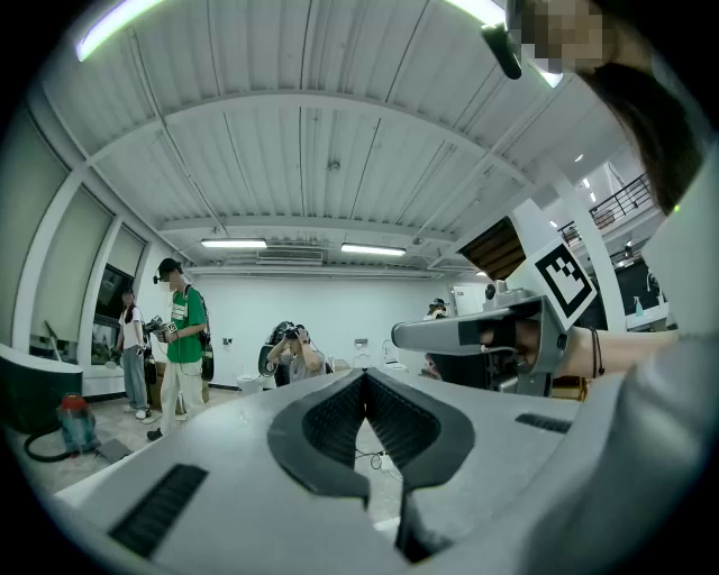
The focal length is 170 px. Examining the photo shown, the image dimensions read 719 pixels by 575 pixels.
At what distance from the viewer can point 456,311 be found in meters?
4.493

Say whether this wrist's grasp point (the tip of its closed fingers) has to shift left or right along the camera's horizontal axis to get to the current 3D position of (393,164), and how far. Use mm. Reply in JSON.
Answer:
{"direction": "right", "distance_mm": 377}

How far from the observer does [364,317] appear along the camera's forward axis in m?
3.960

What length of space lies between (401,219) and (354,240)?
101.4 cm

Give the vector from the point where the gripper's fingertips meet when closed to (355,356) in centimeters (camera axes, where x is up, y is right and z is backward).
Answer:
(-154.0, -13.7, -352.2)

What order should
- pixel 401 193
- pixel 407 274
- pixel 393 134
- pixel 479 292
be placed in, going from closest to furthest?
pixel 393 134 → pixel 401 193 → pixel 407 274 → pixel 479 292

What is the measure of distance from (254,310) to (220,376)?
5.417 ft

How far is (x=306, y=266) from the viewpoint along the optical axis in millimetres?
3494

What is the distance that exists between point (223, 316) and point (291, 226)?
8.674ft

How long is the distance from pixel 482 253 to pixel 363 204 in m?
2.880

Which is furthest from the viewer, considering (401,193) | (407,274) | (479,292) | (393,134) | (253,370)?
(479,292)

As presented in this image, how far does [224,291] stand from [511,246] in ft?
20.642

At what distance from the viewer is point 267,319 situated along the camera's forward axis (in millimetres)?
3396

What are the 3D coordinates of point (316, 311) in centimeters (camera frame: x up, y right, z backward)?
(-58.7, -101.4, -372.4)

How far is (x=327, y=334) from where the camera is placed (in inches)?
143.37

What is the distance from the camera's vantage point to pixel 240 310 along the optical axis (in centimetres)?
327.7

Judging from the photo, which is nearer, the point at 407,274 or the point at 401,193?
the point at 401,193

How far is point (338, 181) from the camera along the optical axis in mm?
1950

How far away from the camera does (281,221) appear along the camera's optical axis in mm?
2374

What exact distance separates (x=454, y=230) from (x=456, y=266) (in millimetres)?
1410

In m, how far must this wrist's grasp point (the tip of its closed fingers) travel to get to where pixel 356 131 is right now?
2.017

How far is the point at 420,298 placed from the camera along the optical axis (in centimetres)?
449.4

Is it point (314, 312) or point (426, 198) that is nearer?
point (426, 198)

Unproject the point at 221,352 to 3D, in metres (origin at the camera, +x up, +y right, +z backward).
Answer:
(-1.425, -2.981, -2.893)

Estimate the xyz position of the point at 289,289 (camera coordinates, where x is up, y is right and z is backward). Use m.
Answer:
(-0.081, -1.647, -3.708)

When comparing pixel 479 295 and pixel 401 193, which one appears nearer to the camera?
pixel 401 193

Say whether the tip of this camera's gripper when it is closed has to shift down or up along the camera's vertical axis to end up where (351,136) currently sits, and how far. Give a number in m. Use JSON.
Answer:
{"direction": "up", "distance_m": 1.570}
